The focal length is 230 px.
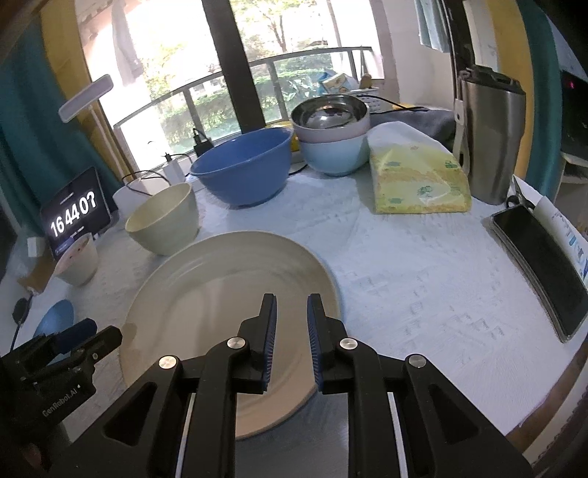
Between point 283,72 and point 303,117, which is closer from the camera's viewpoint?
point 303,117

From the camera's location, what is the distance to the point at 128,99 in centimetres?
130.7

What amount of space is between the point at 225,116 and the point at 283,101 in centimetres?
53.2

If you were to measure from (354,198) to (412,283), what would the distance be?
0.145m

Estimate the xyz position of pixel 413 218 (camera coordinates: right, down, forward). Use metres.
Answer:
(0.136, -0.025, 0.225)

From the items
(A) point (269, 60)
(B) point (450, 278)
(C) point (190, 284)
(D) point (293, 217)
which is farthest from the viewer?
(A) point (269, 60)

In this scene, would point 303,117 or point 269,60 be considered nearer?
point 303,117

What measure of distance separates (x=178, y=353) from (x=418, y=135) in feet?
1.146

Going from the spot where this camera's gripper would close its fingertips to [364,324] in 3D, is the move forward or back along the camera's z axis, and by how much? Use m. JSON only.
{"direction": "forward", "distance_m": 0.027}

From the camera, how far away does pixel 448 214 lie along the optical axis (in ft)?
0.695

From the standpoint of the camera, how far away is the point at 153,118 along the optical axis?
1.515 meters

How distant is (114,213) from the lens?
1.542 feet

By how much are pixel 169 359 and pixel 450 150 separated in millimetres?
410

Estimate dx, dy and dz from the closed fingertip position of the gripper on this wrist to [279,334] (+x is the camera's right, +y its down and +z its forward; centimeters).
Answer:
(-1.0, 3.7, 3.7)

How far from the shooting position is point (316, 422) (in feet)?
0.362

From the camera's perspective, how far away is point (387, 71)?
1.515 meters

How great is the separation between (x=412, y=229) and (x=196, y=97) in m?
2.008

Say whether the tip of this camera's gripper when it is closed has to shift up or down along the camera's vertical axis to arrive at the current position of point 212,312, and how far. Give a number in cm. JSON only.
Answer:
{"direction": "down", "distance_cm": 3.1}

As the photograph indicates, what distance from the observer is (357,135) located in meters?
0.268

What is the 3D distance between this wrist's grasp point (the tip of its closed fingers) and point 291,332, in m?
0.049

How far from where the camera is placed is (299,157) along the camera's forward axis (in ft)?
1.337

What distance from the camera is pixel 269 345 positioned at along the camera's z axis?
0.082 meters

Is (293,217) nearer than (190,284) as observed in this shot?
No

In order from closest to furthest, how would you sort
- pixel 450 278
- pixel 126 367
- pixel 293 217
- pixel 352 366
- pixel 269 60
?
pixel 352 366 < pixel 126 367 < pixel 450 278 < pixel 293 217 < pixel 269 60

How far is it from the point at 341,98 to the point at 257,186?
202mm

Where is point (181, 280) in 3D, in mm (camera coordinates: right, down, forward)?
(-117, 43, 221)

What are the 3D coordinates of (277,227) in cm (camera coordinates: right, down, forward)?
(-1.6, -1.6, 27.7)
